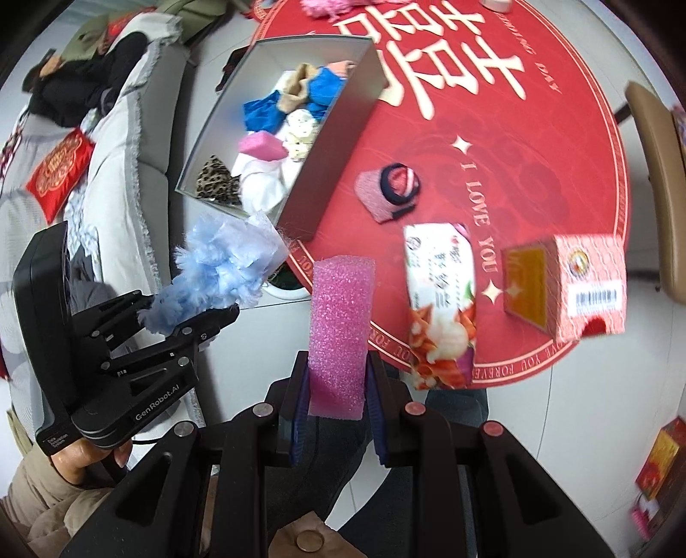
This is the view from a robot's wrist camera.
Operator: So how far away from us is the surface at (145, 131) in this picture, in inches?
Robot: 27.3
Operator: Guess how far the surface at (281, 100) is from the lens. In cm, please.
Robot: 30.5
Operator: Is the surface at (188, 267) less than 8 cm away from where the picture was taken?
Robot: no
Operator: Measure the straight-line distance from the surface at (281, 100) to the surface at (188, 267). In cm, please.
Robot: 30.6
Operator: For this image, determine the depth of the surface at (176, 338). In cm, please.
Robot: 14.6
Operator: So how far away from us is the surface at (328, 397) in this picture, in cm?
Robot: 10.9
